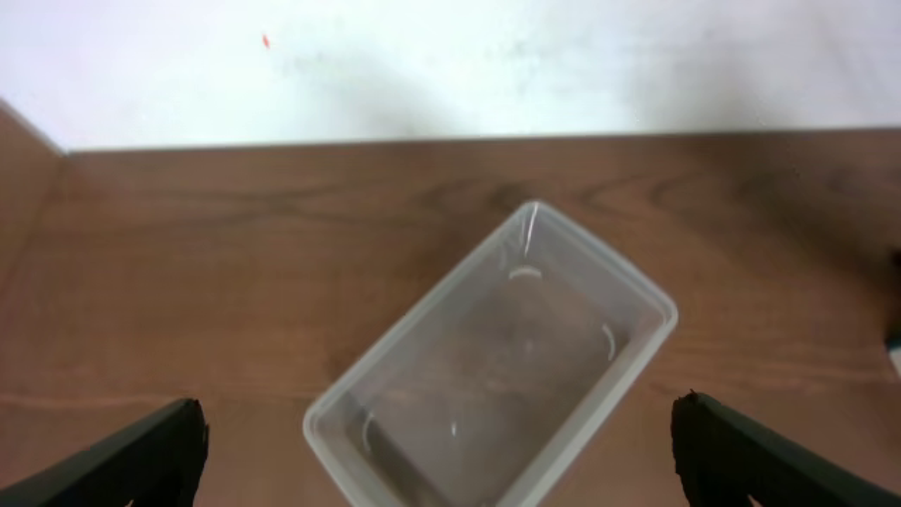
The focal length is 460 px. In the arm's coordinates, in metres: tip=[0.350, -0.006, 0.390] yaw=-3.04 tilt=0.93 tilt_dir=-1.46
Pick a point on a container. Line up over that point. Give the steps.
Container: at (461, 416)
Spot straight below the gripper: (455, 472)
Offset right in the picture: about 0.005 m
Offset up in the picture: about 0.054 m
Picture right, in the arm's axes = (cos(yaw), sin(yaw)) = (cos(-3.04), sin(-3.04)) = (-0.995, -0.101)
Picture up, in the arm's axes = (-sin(yaw), cos(yaw)) = (0.101, -0.995)
Move = offset right * picture right + offset up * picture up = 0.005 * (-0.995, -0.101) + 0.054 * (0.101, -0.995) = (0.000, -0.054) m
Target = tip + move = (0.350, -0.006) + (0.000, -0.054) = (0.350, -0.060) m
Length of the move = sqrt(0.000^2 + (-0.054)^2) = 0.054 m
Lined up to begin with (within 0.02 m)? 0.054 >= 0.02, so no
